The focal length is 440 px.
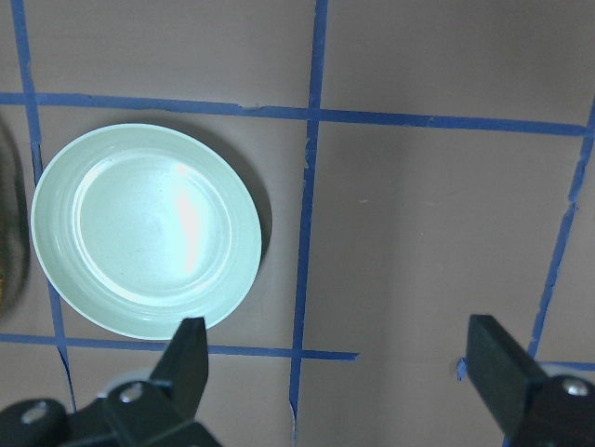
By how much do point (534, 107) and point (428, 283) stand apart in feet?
0.588

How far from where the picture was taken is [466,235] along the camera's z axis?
0.399 m

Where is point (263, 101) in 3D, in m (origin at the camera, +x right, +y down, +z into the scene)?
(-0.034, -0.100, 0.362)

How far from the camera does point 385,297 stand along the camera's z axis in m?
0.419

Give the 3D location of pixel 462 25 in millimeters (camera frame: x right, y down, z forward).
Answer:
(126, -156, 344)

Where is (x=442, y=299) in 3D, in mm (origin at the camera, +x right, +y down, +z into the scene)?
(133, 74, 420)

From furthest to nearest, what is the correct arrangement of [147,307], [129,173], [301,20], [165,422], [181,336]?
[147,307] > [129,173] > [301,20] > [181,336] > [165,422]

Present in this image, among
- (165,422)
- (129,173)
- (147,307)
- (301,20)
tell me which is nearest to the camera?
(165,422)

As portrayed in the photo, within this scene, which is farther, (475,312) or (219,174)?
(475,312)

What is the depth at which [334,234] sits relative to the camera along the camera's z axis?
0.399m

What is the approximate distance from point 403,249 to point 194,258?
0.192 m

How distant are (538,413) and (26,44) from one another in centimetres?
41.8

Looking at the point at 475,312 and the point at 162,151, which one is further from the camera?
the point at 475,312

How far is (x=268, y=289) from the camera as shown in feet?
1.365

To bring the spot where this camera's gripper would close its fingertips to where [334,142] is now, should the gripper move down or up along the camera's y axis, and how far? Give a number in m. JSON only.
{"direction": "up", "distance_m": 0.108}

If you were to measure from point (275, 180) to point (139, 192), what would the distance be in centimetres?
11.9

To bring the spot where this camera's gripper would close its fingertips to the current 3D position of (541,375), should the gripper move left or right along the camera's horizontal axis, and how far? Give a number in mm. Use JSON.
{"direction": "right", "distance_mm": 48}

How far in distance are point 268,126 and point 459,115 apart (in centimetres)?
16.2

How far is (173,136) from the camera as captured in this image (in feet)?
1.154

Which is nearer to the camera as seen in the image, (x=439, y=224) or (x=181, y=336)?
(x=181, y=336)

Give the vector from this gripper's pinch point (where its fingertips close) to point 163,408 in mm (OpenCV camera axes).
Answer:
(-42, 2, -64)

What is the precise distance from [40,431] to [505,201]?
0.386 metres

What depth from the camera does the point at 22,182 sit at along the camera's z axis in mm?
383

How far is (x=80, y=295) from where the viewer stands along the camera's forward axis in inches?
15.63

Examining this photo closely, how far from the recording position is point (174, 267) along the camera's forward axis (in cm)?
40.2

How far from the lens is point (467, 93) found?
1.182 feet

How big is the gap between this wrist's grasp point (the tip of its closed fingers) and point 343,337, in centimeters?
28.6
